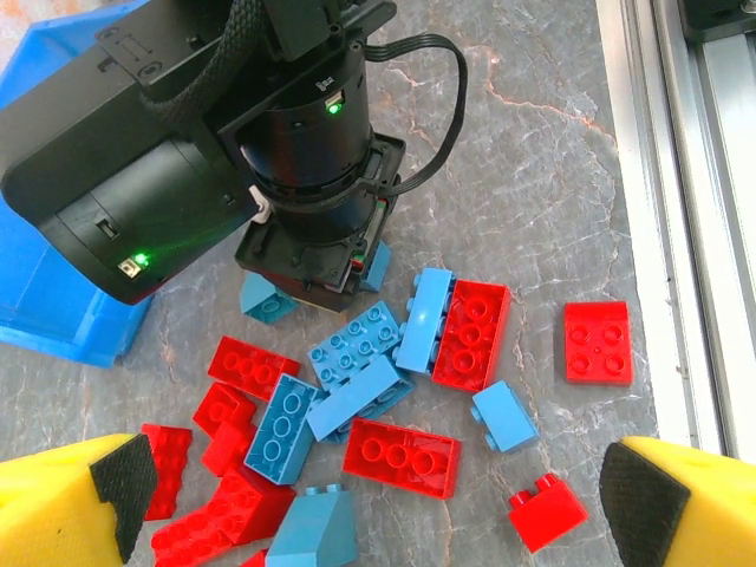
1. vertical offset, wrist-cam image, gripper line to the red lego at pixel [408, 460]
[millimetres]
Down 130 millimeters.
2. Please estimate how far the red lego at pixel [408, 460] lies ahead of the gripper tips along its pointing axis. [millimetres]
122 millimeters.
3. Which way must you shift to be aligned with the red lego at pixel [408, 460]: left or right?
Right.
